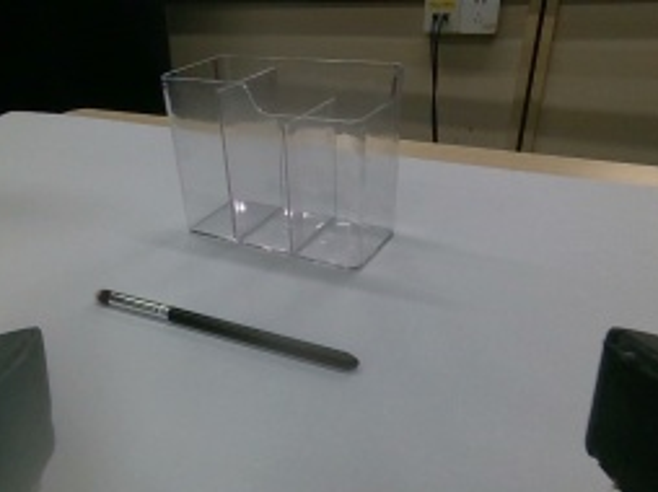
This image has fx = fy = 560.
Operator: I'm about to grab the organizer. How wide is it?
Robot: approx. 13.2 centimeters
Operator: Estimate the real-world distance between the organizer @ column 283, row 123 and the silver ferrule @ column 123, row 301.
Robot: approx. 12.8 centimeters
